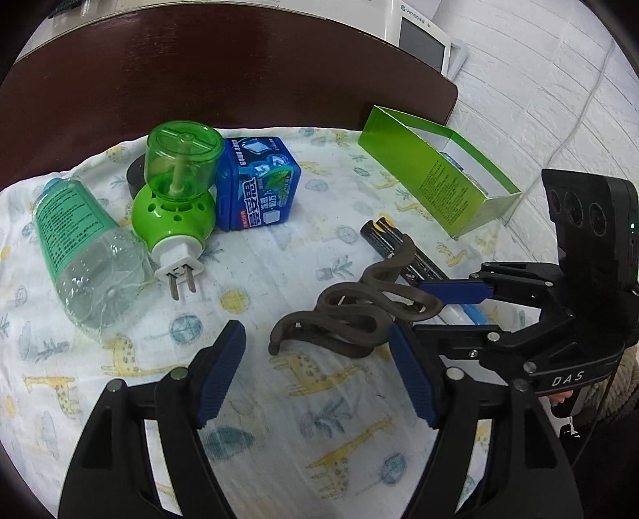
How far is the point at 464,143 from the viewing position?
42.1 centimetres

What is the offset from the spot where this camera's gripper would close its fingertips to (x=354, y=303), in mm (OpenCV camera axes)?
(19, -11, 2)

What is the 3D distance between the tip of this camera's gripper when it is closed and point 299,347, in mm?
19

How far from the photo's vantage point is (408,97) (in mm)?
317

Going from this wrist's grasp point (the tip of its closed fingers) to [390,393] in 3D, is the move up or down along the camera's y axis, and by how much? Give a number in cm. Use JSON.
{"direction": "down", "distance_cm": 4.5}

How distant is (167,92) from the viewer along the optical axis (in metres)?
0.15

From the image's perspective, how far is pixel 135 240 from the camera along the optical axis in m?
0.10

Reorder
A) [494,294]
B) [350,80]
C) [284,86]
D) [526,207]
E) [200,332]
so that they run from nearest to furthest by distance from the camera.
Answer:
[200,332] < [494,294] < [284,86] < [350,80] < [526,207]

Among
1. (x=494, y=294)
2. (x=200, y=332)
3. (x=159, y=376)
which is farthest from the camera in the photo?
(x=494, y=294)

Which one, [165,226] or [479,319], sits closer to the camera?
[165,226]

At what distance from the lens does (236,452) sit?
8.8 centimetres

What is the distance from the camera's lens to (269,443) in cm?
9.6

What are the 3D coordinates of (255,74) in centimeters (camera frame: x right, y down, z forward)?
(-6.6, -19.2, 19.1)

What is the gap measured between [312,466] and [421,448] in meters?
0.07

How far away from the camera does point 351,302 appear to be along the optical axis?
0.13m

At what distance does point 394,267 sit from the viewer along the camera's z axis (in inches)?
5.88

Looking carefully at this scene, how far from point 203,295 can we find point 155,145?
0.296 feet

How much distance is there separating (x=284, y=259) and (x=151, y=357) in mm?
110

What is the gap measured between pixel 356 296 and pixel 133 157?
0.769 ft

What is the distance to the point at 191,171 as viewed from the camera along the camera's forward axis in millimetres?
104

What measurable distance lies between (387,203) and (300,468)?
253mm

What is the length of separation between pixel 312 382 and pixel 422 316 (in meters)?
0.07

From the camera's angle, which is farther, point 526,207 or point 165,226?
point 526,207

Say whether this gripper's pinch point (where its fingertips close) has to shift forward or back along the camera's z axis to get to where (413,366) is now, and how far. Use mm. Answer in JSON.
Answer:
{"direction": "back", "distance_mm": 48}

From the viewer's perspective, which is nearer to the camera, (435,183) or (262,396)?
(262,396)

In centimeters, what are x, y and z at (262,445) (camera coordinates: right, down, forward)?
(-2.9, 9.2, 9.4)

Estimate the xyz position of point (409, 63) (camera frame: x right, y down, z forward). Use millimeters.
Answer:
(134, -297, 259)
